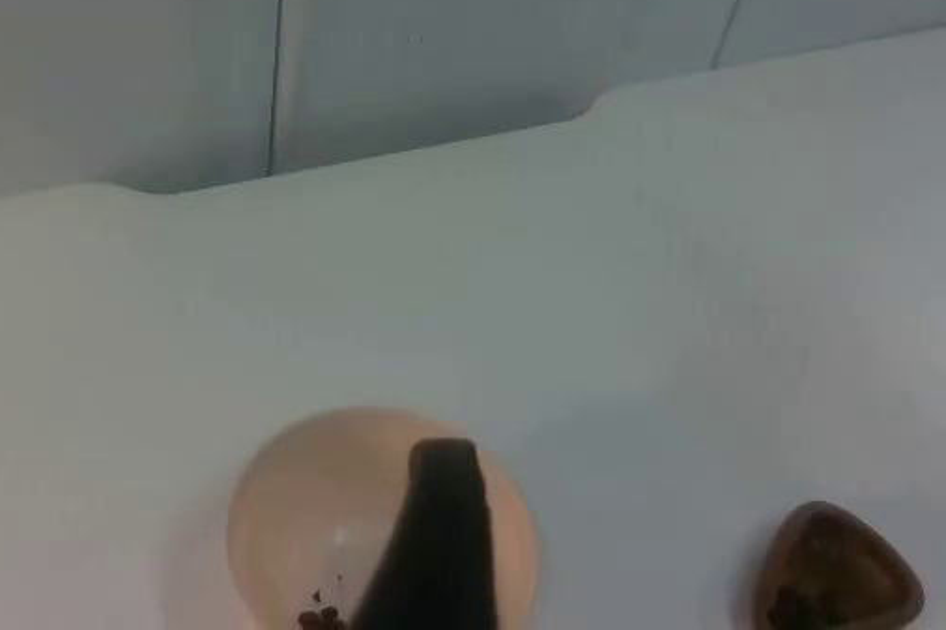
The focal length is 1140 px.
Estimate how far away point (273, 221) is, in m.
0.781
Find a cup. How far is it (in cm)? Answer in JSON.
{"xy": [855, 563], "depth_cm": 60.6}
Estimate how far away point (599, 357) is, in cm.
71.6
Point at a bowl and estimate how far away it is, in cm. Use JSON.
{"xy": [281, 516], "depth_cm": 57.6}
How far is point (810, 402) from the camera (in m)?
0.705
